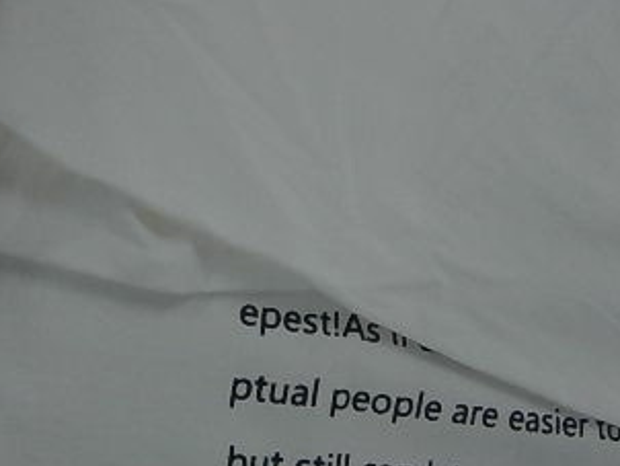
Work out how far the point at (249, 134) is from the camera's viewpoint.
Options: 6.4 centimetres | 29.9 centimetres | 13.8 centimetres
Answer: 29.9 centimetres
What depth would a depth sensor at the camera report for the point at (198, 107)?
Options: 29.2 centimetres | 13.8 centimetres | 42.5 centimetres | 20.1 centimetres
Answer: 29.2 centimetres
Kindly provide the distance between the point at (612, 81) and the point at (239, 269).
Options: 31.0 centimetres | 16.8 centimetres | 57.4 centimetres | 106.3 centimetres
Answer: 16.8 centimetres
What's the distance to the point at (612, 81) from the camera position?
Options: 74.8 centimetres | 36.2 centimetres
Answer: 36.2 centimetres
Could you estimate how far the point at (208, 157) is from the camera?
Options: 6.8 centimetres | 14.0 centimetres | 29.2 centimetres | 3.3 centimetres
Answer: 29.2 centimetres
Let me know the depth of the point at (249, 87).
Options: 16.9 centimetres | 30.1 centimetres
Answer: 30.1 centimetres
